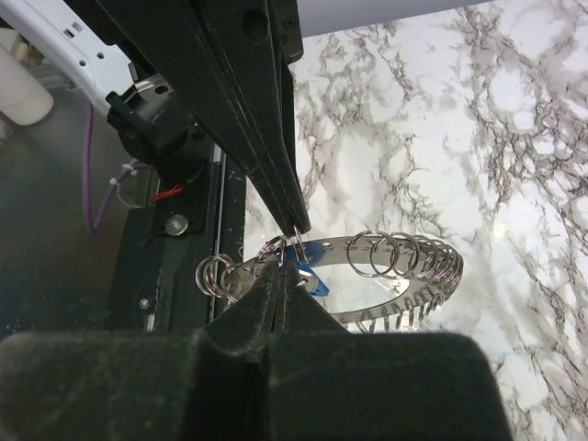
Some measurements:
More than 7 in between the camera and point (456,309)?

yes

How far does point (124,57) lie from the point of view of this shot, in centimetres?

36.0 cm

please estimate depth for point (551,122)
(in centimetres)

42.7 cm

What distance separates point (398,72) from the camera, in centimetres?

51.8 cm

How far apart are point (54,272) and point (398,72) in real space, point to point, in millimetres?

539 mm

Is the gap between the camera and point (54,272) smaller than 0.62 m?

yes

